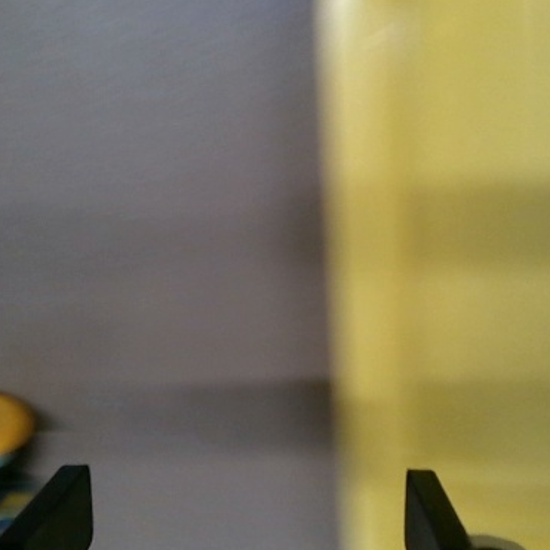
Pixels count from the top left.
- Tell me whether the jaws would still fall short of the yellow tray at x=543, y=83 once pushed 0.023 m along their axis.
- yes
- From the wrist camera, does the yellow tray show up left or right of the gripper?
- right
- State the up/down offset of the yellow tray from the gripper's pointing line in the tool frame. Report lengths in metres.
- 0.121 m up
